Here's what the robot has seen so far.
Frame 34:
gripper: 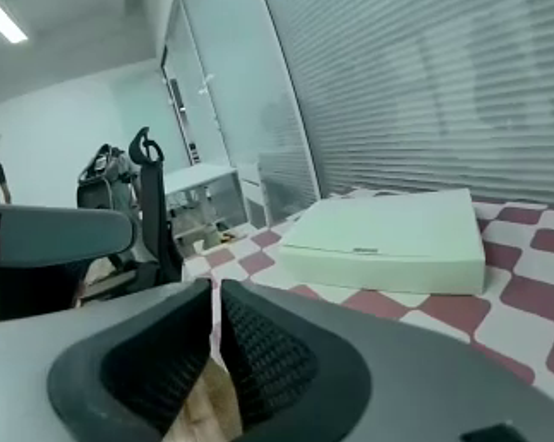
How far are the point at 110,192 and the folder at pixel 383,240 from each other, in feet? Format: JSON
{"result_ft": 5.7}
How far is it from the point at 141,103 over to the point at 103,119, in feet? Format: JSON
{"result_ft": 2.0}
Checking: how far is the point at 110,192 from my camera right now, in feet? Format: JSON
{"result_ft": 5.1}
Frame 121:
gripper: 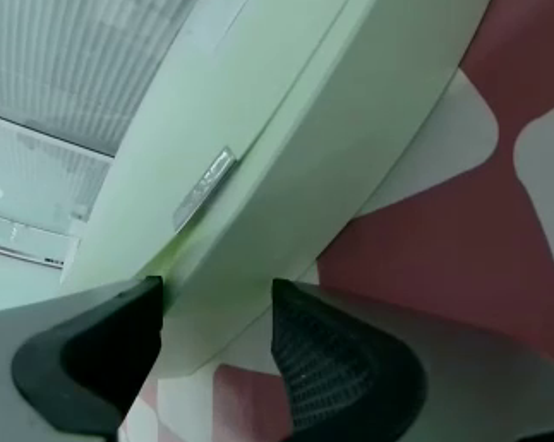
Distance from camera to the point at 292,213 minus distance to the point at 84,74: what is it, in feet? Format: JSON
{"result_ft": -0.9}
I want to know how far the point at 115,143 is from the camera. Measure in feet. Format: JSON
{"result_ft": 2.0}
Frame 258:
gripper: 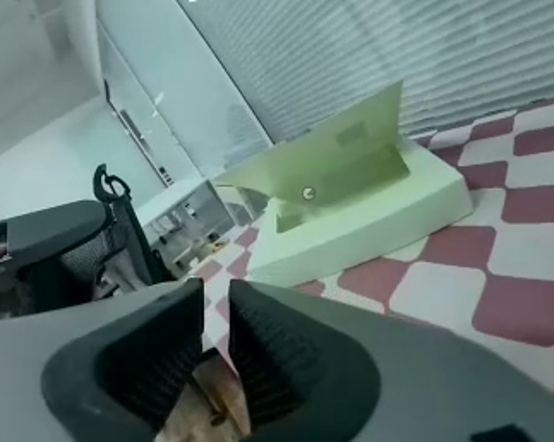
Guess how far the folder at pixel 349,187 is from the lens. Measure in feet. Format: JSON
{"result_ft": 1.4}
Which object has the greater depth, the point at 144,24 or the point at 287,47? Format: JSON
{"result": "point at 144,24"}
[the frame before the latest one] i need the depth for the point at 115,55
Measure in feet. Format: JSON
{"result_ft": 1.2}
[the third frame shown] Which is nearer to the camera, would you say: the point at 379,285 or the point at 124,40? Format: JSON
{"result": "point at 379,285"}
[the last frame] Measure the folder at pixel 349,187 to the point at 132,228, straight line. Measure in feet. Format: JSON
{"result_ft": 2.8}
